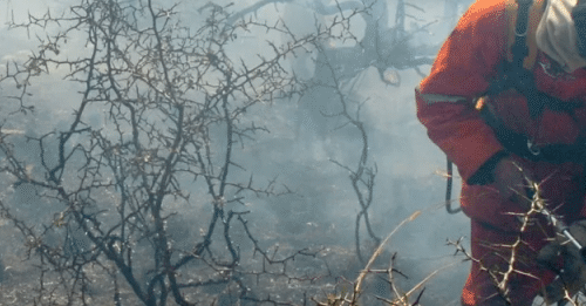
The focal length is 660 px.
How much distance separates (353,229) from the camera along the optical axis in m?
6.18

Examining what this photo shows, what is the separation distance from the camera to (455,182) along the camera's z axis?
8.30 meters

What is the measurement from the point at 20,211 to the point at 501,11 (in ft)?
13.9

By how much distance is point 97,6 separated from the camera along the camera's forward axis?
107 inches

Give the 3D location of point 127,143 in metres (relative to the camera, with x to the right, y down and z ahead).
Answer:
(-0.76, -0.04, 2.95)

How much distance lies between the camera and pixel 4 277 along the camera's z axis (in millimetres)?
4275

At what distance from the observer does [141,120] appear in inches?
115

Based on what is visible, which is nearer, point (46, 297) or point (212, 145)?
point (46, 297)

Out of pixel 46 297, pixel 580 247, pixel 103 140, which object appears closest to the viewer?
pixel 580 247

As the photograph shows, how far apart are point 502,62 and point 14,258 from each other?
3529 mm

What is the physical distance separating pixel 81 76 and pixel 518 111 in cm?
782

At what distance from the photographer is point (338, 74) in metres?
8.19

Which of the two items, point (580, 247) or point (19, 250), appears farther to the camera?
point (19, 250)

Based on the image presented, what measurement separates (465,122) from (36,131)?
17.4ft

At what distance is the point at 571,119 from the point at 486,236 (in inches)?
24.0

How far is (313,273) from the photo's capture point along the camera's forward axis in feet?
16.0

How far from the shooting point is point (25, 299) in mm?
4024

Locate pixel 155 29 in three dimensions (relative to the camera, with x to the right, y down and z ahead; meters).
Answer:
(-0.60, -0.53, 2.80)

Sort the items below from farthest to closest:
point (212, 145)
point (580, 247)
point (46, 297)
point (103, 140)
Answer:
1. point (212, 145)
2. point (46, 297)
3. point (103, 140)
4. point (580, 247)

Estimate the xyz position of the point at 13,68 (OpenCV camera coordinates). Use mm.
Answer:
(-4329, -1308, 9798)

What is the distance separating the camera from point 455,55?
9.56 ft

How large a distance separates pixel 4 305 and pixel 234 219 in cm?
243

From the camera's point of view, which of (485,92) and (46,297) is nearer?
(485,92)
